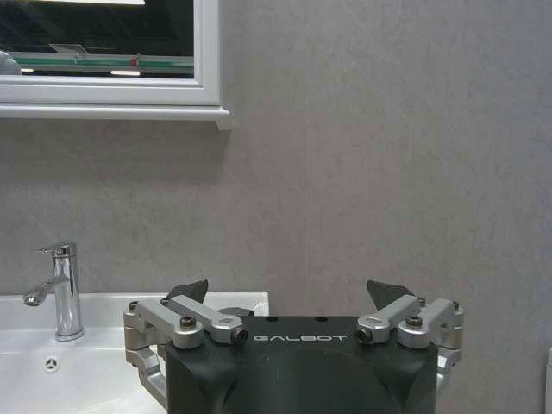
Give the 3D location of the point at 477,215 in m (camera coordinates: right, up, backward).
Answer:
(0.493, -0.015, -0.796)

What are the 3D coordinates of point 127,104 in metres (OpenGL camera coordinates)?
(-0.270, 0.196, -0.629)

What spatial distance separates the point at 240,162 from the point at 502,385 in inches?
32.77

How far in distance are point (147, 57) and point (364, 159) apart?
0.509 metres

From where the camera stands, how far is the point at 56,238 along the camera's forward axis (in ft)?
2.394

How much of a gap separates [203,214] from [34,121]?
41.2 cm

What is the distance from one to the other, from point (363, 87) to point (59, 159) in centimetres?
69.4

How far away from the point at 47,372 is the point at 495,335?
0.972 meters

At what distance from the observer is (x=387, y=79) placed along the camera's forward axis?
0.773m

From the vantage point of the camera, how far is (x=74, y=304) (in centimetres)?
65.9

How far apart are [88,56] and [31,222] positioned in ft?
1.224

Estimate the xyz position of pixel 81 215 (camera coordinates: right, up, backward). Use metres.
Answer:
(-0.414, -0.014, -0.732)

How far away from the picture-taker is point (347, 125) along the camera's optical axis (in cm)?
76.9

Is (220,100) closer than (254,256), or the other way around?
(220,100)

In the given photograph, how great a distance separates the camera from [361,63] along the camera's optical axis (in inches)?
30.22

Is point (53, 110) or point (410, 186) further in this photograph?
point (410, 186)

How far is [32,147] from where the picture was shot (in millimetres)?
721

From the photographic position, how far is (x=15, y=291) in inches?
28.60

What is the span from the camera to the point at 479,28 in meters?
0.786

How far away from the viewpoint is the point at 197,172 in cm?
74.7
